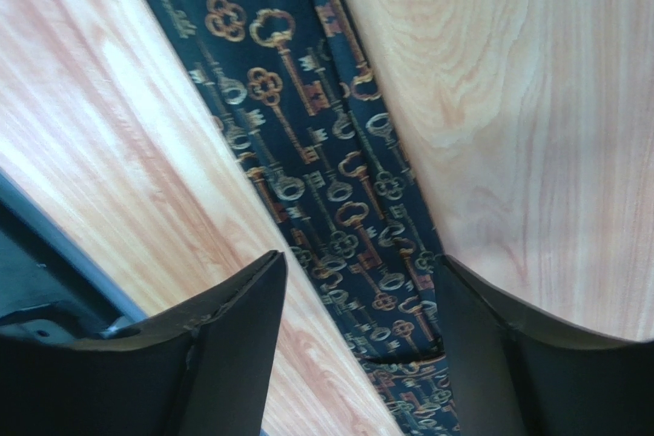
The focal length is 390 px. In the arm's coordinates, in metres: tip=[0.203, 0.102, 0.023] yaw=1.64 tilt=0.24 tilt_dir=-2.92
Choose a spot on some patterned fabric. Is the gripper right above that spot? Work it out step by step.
Patterned fabric: at (271, 53)
Spot straight below the gripper: (359, 246)
Error right in the image ≈ -0.025 m
Error up in the image ≈ 0.074 m
Image right, in the arm's axes = (cos(yaw), sin(yaw)) = (cos(1.64), sin(1.64)) = (-0.069, 0.998)
Image up, in the arm's axes = (-sin(yaw), cos(yaw)) = (-0.998, -0.069)
Move = error right × image right + error up × image up = -0.025 × (-0.069, 0.998) + 0.074 × (-0.998, -0.069) = (-0.072, -0.030) m
Target = tip + move = (0.203, 0.102) + (-0.072, -0.030) = (0.131, 0.072) m
Length of the move = √((-0.072)² + (-0.030)²) = 0.078 m
Lined up (within 0.02 m)? 0.078 ≥ 0.02, so no
